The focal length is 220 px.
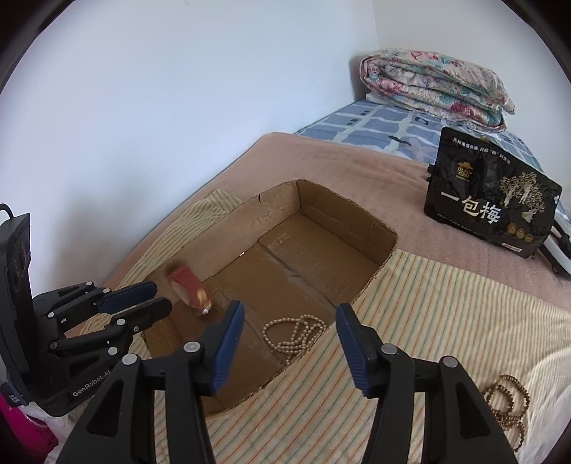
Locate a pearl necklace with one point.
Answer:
(294, 334)

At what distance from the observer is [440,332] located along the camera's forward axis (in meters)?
0.18

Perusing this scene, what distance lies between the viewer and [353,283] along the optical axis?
240 millimetres

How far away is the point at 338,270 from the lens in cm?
25.4

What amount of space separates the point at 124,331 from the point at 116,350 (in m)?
0.02

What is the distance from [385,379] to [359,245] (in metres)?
0.21

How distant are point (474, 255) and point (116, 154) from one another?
1.965 ft

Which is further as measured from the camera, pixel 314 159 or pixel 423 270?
pixel 314 159

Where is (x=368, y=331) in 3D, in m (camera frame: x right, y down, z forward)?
(0.036, 0.037, 0.088)

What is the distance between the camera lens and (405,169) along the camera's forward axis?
381mm

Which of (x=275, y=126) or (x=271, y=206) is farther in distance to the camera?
(x=275, y=126)

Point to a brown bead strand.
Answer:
(510,403)

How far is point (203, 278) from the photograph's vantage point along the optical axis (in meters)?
0.27

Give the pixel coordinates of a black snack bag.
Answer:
(489, 211)

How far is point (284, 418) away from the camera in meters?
0.16

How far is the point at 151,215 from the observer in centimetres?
38.0

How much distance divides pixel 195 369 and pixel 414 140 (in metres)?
0.67

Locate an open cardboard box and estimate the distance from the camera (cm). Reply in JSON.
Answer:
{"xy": [385, 236], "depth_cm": 21.6}

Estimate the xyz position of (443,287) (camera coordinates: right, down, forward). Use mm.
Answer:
(191, 48, 216)

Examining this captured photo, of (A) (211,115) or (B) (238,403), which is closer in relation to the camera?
(B) (238,403)

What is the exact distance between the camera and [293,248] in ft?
0.93
